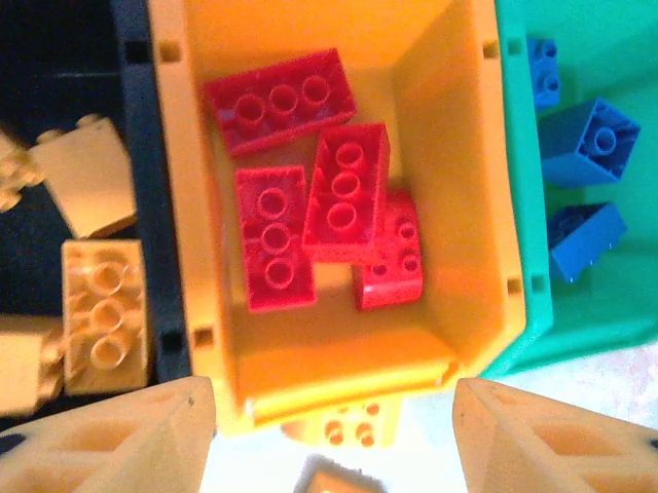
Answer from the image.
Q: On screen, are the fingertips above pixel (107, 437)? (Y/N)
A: Y
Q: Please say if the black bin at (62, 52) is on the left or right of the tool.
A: left
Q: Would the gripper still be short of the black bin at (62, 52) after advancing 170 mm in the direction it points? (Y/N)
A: N
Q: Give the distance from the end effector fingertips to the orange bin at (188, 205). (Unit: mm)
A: 68 mm
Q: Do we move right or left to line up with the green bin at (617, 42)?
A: right
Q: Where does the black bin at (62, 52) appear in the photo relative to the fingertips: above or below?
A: above
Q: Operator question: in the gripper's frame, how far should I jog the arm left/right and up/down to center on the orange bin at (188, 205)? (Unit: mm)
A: 45 mm left / 22 mm up
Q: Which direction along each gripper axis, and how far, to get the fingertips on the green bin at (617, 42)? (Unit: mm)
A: 147 mm right / 63 mm up / 169 mm forward
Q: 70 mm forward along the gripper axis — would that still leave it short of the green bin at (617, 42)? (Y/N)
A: Y
